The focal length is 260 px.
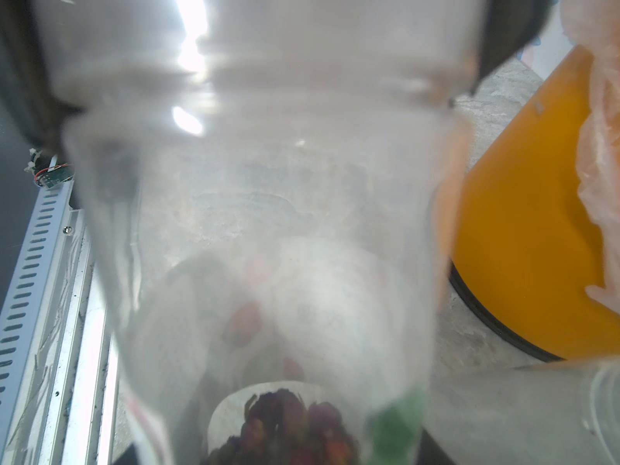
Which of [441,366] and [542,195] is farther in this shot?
[441,366]

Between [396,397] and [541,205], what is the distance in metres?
0.198

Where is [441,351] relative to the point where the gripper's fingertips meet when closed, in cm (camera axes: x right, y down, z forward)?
(14.5, 6.6, 19.4)

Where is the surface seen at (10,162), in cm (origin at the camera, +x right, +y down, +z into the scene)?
(-43.6, -9.5, 34.0)

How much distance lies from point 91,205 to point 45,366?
16.1 centimetres

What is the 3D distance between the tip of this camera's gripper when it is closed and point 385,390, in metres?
0.208

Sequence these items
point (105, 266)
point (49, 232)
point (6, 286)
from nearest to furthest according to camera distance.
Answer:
point (105, 266), point (6, 286), point (49, 232)

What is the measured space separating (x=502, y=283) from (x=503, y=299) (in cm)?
1.8

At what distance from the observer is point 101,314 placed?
0.269m

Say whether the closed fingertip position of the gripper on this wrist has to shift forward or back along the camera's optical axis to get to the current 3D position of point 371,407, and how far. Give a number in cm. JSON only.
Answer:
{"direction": "back", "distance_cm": 1.9}

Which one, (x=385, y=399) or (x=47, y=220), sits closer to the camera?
(x=385, y=399)

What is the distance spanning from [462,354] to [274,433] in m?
0.284

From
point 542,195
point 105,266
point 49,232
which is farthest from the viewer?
point 49,232

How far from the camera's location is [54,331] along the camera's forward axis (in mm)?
254

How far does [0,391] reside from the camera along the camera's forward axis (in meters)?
0.230

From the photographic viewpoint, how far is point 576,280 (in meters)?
0.199

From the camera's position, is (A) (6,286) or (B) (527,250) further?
(A) (6,286)

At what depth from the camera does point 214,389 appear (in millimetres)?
84

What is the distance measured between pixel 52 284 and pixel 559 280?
1.589 ft

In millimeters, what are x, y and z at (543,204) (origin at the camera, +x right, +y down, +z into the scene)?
(158, -18, 193)

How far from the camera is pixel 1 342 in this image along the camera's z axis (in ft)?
0.804

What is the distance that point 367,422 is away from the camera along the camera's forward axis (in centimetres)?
8.0

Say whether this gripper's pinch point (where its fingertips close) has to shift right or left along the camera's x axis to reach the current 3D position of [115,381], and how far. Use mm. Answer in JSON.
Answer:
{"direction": "left", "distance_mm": 187}

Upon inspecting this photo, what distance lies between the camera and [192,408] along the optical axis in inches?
2.76

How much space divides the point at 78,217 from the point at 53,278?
7.8cm

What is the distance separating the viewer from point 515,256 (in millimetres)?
227

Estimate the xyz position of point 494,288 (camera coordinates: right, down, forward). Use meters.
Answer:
(0.168, 0.048, 0.257)
